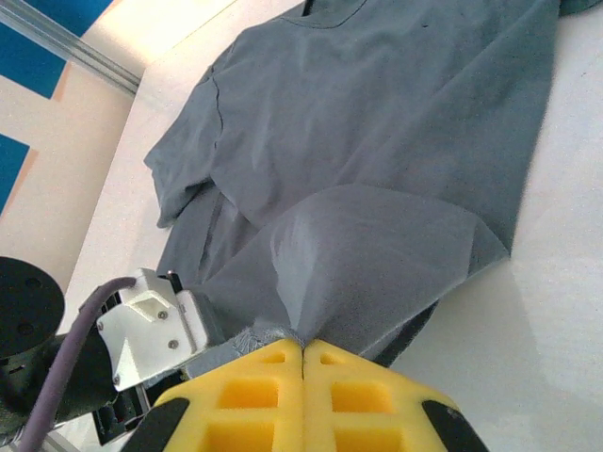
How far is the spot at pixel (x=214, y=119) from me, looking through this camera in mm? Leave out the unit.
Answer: 495
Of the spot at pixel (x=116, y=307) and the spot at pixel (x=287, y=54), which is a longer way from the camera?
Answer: spot at pixel (x=287, y=54)
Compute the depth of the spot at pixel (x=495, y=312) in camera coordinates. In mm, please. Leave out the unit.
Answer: 213
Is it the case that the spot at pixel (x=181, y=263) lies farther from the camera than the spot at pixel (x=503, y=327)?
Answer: Yes.
